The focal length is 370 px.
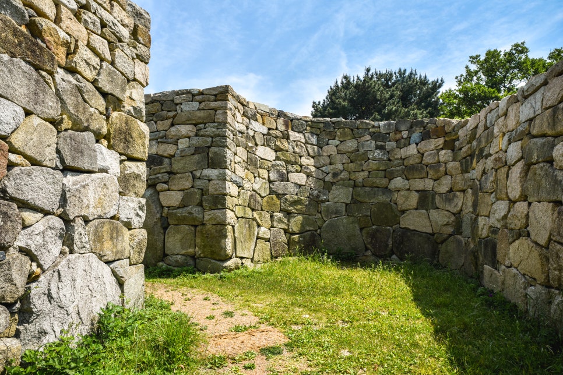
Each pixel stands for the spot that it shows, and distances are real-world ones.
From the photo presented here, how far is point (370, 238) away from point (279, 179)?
2091 mm

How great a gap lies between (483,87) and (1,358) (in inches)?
643

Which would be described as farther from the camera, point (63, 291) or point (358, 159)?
point (358, 159)

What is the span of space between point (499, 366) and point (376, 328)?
1.06 meters

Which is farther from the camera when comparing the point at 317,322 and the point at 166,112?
the point at 166,112

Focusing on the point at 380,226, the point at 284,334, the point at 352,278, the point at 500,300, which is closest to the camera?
the point at 284,334

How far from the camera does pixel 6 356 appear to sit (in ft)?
6.69

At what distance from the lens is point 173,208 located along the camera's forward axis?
19.9 feet

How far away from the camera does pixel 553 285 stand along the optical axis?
129 inches

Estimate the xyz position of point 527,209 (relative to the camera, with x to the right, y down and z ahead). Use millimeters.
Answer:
(2505, 222, 3809)

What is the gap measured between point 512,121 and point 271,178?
3967 millimetres

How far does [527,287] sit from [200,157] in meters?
4.65

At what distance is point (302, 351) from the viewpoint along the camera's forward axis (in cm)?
306

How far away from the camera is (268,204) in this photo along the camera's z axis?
691 centimetres

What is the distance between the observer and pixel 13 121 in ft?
6.94

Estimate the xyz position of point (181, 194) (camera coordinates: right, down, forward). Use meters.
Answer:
(-1.62, 0.11, 6.07)

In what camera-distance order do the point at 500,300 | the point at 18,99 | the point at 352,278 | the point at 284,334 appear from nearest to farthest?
the point at 18,99
the point at 284,334
the point at 500,300
the point at 352,278

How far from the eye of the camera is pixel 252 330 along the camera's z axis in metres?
3.54

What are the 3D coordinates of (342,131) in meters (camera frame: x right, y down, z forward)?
(1.26, -1.15, 7.69)

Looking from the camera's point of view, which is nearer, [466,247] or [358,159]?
[466,247]

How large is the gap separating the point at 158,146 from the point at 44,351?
4.43 m

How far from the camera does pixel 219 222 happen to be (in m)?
5.80

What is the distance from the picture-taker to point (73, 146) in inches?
102
